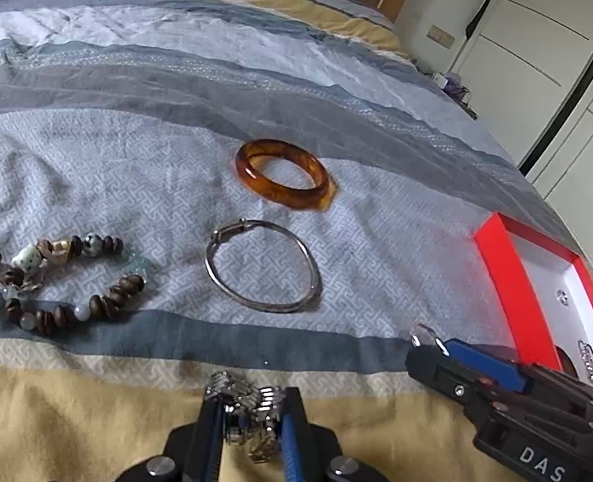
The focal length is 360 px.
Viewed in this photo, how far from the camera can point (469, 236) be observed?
33.2cm

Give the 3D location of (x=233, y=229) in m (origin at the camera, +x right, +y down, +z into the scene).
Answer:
(-0.039, -0.007, 0.222)

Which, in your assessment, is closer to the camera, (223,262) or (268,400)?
(268,400)

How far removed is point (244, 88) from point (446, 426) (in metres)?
0.386

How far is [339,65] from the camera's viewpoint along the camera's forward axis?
671 mm

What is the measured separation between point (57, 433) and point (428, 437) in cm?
18.3

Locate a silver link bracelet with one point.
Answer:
[250,419]

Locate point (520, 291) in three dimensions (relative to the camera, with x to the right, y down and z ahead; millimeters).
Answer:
(195, 35, 267)

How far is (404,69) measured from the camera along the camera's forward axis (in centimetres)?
102.4

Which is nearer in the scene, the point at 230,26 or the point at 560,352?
the point at 560,352

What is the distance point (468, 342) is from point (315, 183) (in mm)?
169

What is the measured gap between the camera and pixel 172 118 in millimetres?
275

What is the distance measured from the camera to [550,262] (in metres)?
0.378

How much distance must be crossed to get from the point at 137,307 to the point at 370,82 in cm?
65.6

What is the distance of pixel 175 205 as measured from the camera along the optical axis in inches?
8.45

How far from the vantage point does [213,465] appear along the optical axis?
7.0 cm

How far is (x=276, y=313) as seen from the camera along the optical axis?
0.190 meters

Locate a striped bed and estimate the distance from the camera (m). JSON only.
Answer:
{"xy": [83, 85], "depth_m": 0.288}

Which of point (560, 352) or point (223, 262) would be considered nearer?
point (223, 262)
